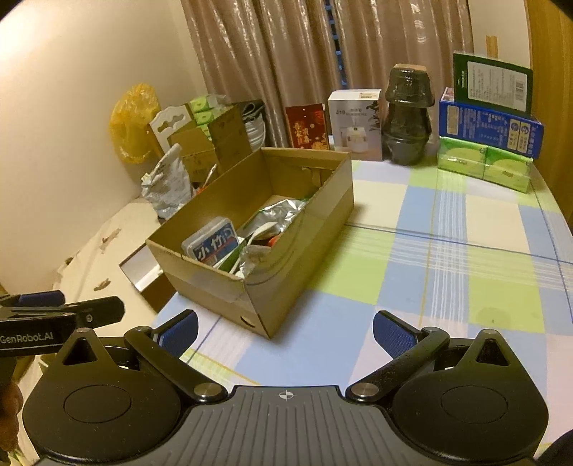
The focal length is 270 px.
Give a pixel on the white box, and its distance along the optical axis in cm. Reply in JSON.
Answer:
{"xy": [356, 122], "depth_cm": 61.8}

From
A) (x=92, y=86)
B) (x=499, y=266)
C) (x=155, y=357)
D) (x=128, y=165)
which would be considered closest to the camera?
(x=155, y=357)

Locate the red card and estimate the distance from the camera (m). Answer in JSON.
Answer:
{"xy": [307, 125], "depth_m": 0.674}

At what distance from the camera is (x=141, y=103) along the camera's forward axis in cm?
121.5

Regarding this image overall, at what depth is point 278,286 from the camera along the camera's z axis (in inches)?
13.41

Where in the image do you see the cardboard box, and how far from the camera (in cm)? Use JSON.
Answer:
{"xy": [297, 251], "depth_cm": 36.2}

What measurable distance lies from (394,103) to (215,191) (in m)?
0.46

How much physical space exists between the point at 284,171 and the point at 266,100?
1.29 m

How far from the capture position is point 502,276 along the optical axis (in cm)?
33.9

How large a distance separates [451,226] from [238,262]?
0.40 meters

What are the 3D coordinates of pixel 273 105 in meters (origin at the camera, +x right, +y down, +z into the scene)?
(-0.084, -0.937, 1.587)

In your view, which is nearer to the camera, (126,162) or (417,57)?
(417,57)

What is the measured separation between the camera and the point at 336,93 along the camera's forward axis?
627mm

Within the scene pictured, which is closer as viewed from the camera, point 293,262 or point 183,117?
point 293,262

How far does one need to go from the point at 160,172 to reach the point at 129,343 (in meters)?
1.20

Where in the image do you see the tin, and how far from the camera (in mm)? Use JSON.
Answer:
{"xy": [211, 244], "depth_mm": 384}

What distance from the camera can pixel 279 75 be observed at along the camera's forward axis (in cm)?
145.4

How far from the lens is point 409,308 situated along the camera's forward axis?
1.150 feet

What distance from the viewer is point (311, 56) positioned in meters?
1.31

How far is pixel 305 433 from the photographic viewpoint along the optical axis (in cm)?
4.4

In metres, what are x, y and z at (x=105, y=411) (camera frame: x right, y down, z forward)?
(-0.040, 0.036, 0.040)
